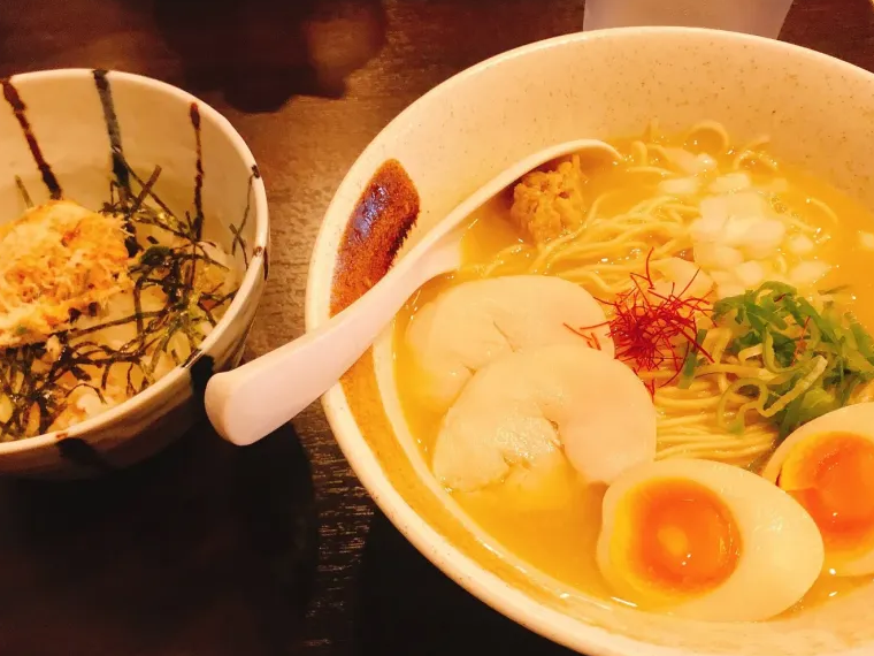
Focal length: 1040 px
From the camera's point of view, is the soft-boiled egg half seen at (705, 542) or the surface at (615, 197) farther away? The surface at (615, 197).
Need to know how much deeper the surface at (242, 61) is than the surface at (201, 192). 85 mm.
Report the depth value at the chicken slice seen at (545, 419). 284 mm.
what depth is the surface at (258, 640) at 276 mm.
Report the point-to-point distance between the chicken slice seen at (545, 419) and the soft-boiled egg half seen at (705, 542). 55 mm.
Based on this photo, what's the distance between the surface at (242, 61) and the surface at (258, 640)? 239 mm.
